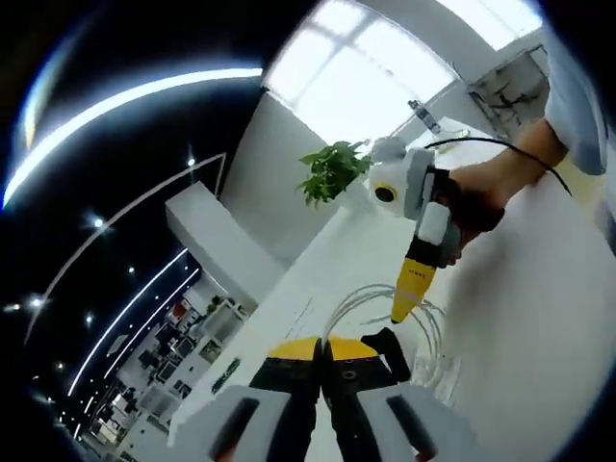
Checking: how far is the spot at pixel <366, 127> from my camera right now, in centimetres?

184.0 centimetres

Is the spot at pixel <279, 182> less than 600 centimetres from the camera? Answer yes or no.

Yes

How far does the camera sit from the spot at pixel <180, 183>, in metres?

2.541 metres

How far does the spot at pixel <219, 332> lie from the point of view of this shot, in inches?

71.4 inches

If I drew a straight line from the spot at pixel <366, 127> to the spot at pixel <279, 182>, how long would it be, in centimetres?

146.2 centimetres

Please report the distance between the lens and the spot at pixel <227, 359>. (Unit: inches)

24.9 inches

